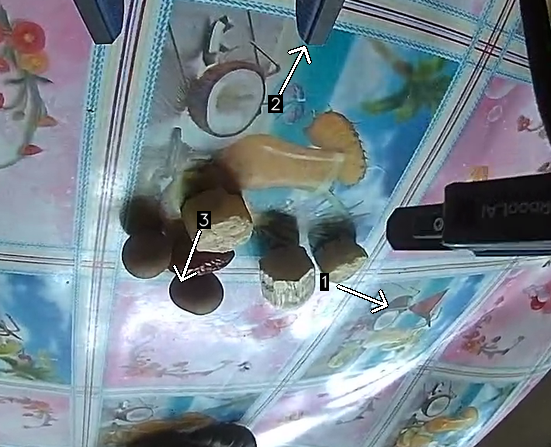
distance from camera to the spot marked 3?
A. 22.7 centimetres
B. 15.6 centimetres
A

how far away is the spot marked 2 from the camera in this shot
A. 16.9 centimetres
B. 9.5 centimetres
A

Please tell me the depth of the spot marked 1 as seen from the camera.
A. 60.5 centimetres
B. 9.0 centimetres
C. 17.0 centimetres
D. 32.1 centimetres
D

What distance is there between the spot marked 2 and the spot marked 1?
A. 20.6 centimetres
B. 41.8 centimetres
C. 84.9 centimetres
A

